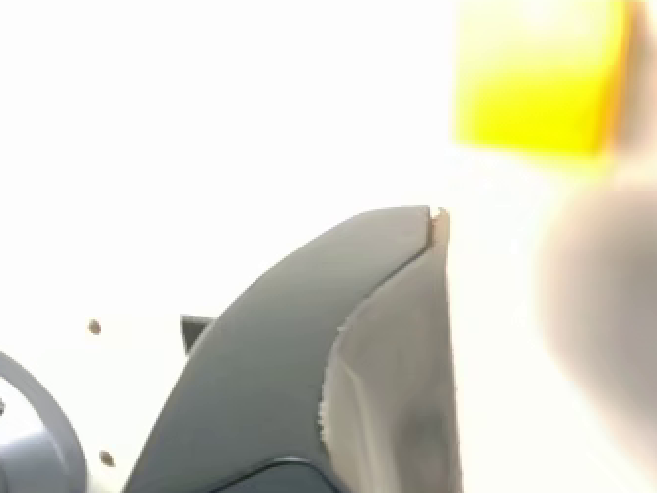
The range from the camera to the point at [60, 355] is 0.34 meters.
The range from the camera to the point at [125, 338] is 0.32 meters.
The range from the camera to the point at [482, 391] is 0.26 meters.
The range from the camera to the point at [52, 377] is 0.34 meters.
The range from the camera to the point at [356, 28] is 0.23 meters.
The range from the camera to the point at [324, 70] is 0.24 meters.
